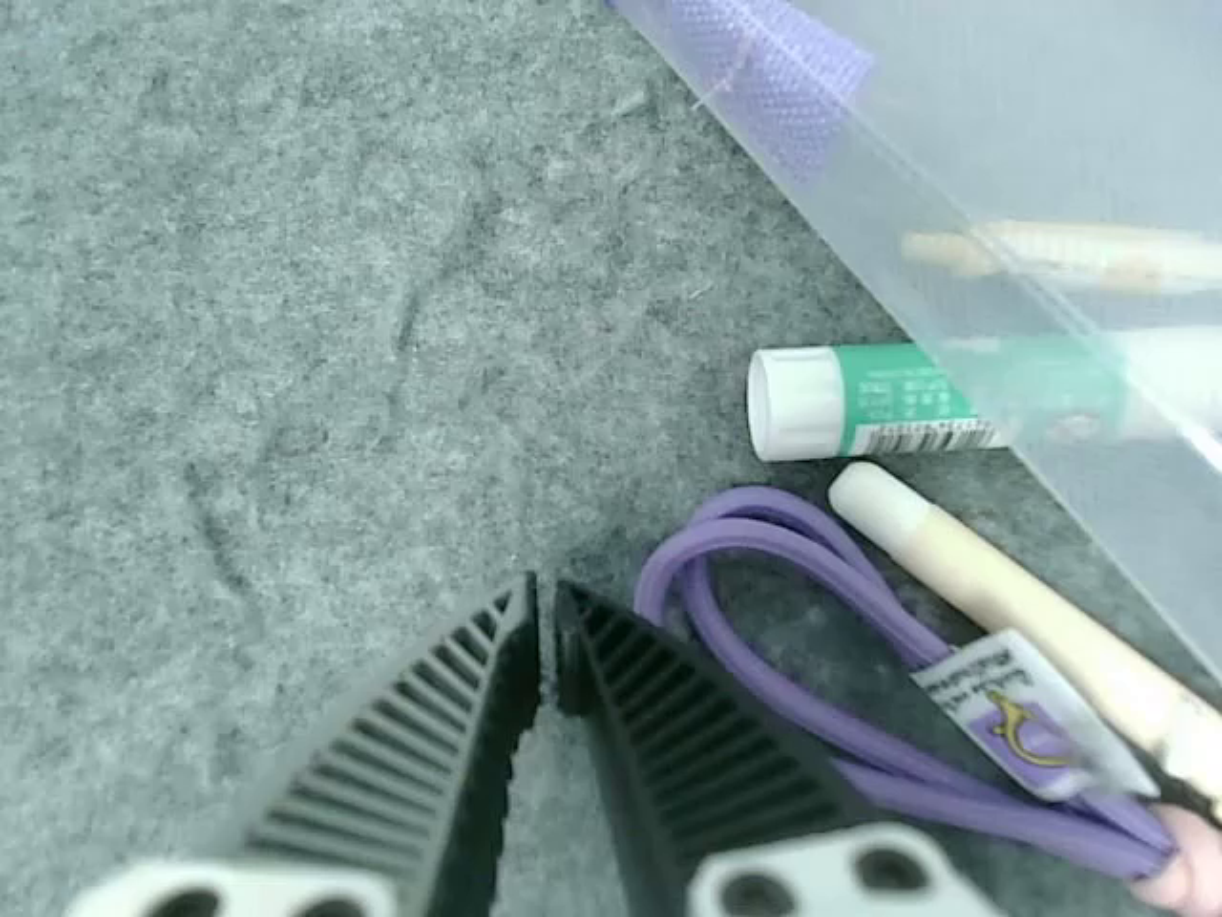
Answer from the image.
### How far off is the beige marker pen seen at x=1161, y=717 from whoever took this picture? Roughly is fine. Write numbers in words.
fourteen centimetres

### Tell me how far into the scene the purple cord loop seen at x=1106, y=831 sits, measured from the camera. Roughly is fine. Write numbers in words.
thirteen centimetres

